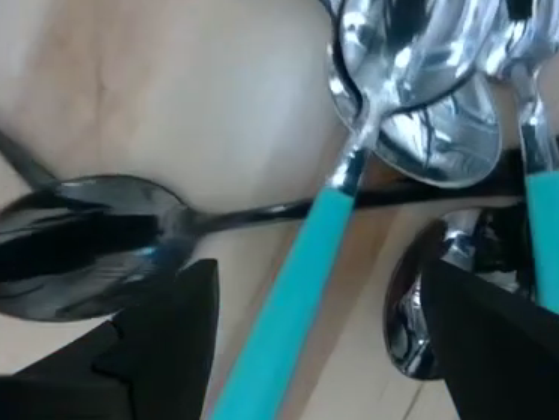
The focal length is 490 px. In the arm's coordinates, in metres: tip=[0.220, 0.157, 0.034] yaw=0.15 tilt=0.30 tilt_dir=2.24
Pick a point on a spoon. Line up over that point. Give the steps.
Spoon: pixel (409, 54)
Where the gripper would land: (330, 245)
Error right in the image ≈ 0.023 m
Error up in the image ≈ 0.055 m
Image right, in the arm's axes = (cos(yaw), sin(yaw)) = (cos(0.15), sin(0.15)) = (0.989, 0.149)
Image up, in the arm's axes = (-sin(yaw), cos(yaw)) = (-0.149, 0.989)
Move = error right * image right + error up * image up = 0.023 * (0.989, 0.149) + 0.055 * (-0.149, 0.989) = (0.015, 0.058) m
Target = tip + move = (0.220, 0.157) + (0.015, 0.058) = (0.235, 0.215) m
Distance to move = sqrt(0.015^2 + 0.058^2) = 0.060 m
Lined up before the move (within 0.02 m)? 0.060 >= 0.02, so no
